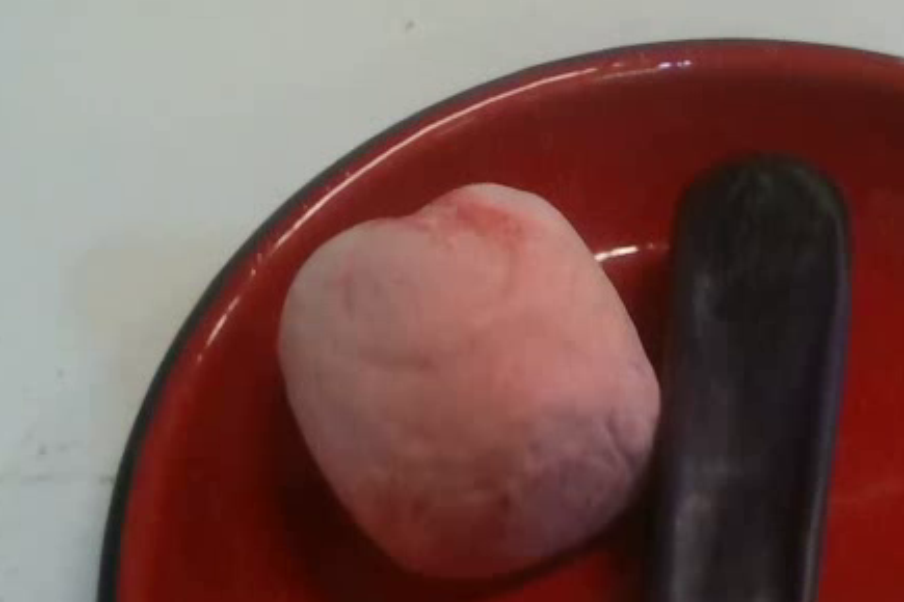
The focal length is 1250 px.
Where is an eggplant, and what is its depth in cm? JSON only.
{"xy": [759, 320], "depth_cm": 25.0}
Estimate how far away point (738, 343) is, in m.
0.247
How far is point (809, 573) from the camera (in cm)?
22.8
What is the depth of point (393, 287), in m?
0.213
